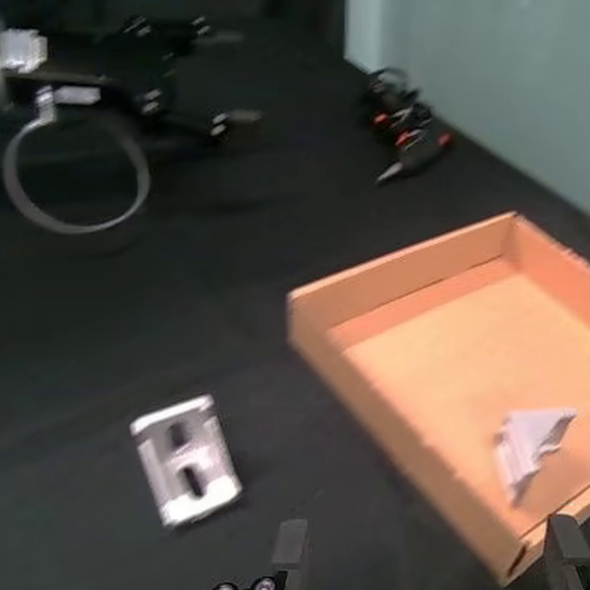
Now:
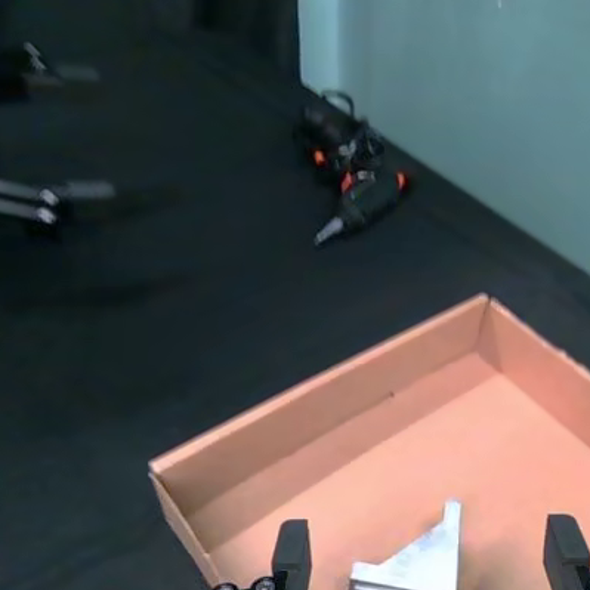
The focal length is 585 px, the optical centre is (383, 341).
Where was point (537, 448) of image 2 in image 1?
[545, 320]
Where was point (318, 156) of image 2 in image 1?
[379, 117]
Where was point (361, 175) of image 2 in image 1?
[415, 132]
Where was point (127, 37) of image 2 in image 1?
[210, 21]
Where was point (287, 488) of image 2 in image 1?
[371, 329]
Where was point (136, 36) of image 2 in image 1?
[217, 20]
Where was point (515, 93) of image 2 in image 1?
[535, 80]
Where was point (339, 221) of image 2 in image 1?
[398, 165]
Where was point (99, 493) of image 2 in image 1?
[244, 323]
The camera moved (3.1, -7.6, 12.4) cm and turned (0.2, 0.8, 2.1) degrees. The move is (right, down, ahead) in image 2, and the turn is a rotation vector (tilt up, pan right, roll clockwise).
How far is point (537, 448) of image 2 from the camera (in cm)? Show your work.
Same point in image 1: (545, 320)
Lens distortion: small
Corrected for the turn = (545, 320) rotated by (-0.2, -0.8, -2.1) degrees = (535, 316)
Disparity in y = 316 - 448 = -132 px
Pixels from centre = 316 - 341 = -25 px
Depth = (focal length × move down - pixels from centre × move ahead) / disparity = (585 × (-7.6) - (-25) × 12.4) / (-132) = (-4446 - (-310)) / (-132) = -4136 / (-132) = 31.3 cm
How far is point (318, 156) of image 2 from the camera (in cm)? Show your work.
Same point in image 1: (379, 117)
Lens distortion: small
Corrected for the turn = (379, 117) rotated by (-0.2, -0.8, -2.1) degrees = (363, 120)
Disparity in x = 363 - 318 = 45 px
Pixels from centre = 363 - 383 = -20 px
Depth = (focal length × move right - pixels from centre × move ahead) / disparity = (585 × 3.1 - (-20) × 12.4) / 45 = (1813.5 - (-248)) / 45 = 2061.5 / 45 = 45.8 cm
